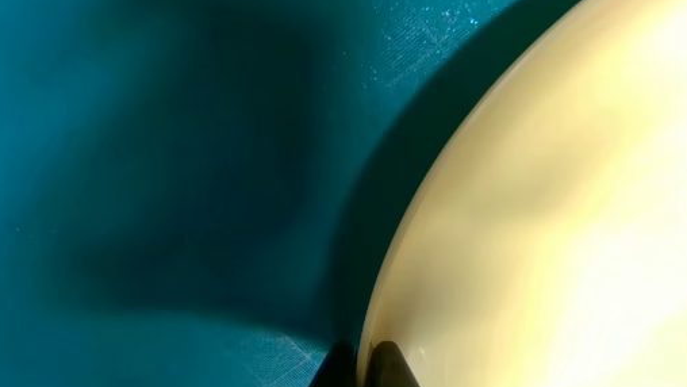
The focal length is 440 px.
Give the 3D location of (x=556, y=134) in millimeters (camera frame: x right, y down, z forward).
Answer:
(42, -12, 86)

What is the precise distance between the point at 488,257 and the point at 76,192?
83 mm

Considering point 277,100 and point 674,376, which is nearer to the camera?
point 277,100

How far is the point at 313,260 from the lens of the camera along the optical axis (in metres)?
0.093

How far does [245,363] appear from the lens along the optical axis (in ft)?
0.326

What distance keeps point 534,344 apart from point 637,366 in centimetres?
3.1

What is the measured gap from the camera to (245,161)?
0.283 feet

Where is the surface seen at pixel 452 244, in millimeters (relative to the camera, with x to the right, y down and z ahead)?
(23, 10, 90)

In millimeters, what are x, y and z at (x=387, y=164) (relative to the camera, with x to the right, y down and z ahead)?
(9, -6, 86)

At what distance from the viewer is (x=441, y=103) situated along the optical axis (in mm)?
83

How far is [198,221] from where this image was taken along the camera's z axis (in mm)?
89

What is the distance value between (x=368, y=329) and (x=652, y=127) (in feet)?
0.240

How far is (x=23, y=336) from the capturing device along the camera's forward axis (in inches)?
3.68

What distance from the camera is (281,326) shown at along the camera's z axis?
0.319ft

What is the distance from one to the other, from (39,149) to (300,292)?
0.057 m

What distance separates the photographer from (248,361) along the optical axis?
0.326 feet

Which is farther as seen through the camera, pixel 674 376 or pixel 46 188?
pixel 674 376

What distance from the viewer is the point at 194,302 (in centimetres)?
9.4

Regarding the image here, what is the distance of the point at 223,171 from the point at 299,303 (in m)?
0.033

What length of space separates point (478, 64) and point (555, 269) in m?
0.048
